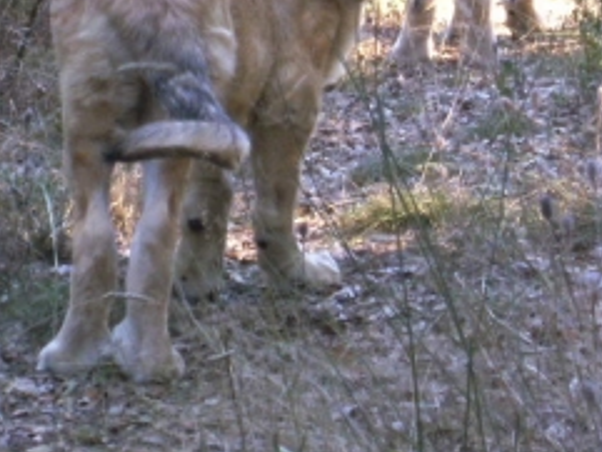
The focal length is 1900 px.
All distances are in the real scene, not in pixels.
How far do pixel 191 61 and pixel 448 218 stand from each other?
140cm

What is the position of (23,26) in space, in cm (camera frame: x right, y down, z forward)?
(-125, -90, 847)

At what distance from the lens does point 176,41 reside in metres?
5.60

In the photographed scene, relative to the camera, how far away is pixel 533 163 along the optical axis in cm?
787

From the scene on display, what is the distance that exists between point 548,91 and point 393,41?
175 centimetres

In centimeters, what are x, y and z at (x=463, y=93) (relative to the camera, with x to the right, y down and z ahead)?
(75, -61, 880)

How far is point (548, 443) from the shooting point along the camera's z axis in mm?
4424

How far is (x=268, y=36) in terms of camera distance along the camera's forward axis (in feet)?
20.6

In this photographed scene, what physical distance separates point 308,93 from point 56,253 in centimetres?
118

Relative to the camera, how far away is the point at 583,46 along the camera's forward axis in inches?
371

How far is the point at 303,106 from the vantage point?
21.1ft

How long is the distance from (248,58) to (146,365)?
1049 mm

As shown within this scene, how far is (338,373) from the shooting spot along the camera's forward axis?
436 cm

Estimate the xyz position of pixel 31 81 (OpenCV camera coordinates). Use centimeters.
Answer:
(-118, -64, 829)

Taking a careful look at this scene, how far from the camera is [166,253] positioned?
230 inches

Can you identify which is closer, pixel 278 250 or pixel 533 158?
pixel 278 250

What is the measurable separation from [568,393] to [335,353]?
5.09ft

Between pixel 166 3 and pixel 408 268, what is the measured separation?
1.63 metres

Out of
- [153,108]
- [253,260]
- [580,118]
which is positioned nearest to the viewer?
[153,108]

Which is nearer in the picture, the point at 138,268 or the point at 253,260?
the point at 138,268

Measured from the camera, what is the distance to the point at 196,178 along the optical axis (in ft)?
21.6

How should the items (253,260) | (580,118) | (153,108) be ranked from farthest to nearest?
1. (580,118)
2. (253,260)
3. (153,108)

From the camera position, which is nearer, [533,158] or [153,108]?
[153,108]
